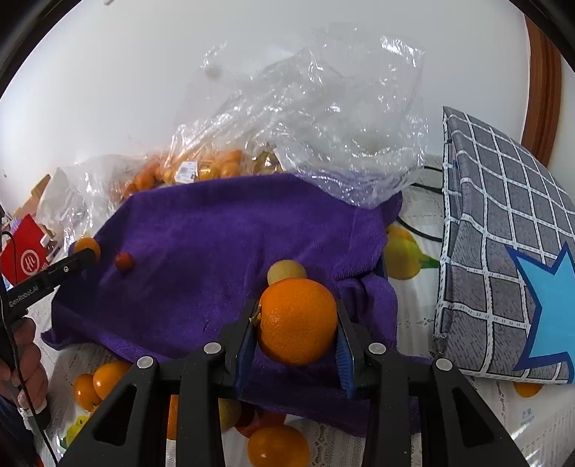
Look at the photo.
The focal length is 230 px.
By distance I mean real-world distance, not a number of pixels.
distance between the spot at pixel (251, 335) and the spot at pixel (141, 97): 50.7 cm
distance from camera to the spot at pixel (141, 97): 34.1 cm
depth to the spot at pixel (251, 335): 8.9 cm
closer one (the spot at pixel (262, 69), the spot at pixel (368, 196)): the spot at pixel (368, 196)
the spot at pixel (459, 156) distance from viewpoint: 17.5 cm
camera range gap the spot at pixel (249, 83) over the spot at pixel (470, 252): 16.1 cm
the spot at pixel (249, 83)–the spot at pixel (262, 69) distance: 3.0 cm
